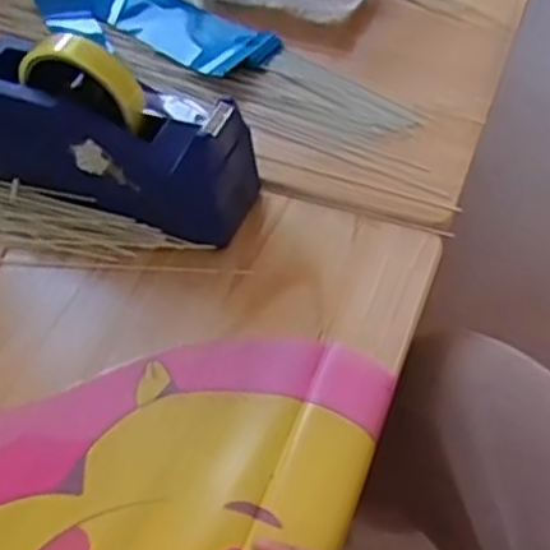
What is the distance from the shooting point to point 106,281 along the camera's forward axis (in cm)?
58.4

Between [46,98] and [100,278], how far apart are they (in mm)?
129

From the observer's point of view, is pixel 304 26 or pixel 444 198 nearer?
pixel 444 198

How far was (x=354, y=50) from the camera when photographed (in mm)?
720

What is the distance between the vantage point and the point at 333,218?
1.987 feet

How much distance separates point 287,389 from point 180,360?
0.242 feet

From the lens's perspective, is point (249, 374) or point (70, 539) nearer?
point (70, 539)

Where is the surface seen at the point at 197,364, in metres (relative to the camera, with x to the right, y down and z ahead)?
(-0.051, 0.059, 0.535)

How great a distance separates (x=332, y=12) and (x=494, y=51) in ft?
0.48

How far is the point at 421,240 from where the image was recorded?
58.2 centimetres

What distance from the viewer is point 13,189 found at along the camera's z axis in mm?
607

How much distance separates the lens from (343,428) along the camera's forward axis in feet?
1.61

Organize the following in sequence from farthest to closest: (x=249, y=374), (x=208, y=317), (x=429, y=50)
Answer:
(x=429, y=50) > (x=208, y=317) > (x=249, y=374)

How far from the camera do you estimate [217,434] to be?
1.610ft

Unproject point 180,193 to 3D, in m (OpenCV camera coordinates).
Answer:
(-0.065, -0.056, 0.560)

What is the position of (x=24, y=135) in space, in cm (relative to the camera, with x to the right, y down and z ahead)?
(-17.5, -9.7, 57.4)

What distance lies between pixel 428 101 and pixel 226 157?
0.22 meters

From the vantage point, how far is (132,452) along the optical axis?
1.599 feet

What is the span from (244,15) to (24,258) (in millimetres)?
311

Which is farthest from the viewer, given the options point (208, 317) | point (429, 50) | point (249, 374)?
point (429, 50)

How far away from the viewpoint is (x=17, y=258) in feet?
1.93

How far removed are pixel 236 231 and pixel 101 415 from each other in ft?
0.53

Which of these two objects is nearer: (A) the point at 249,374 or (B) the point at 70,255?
(A) the point at 249,374
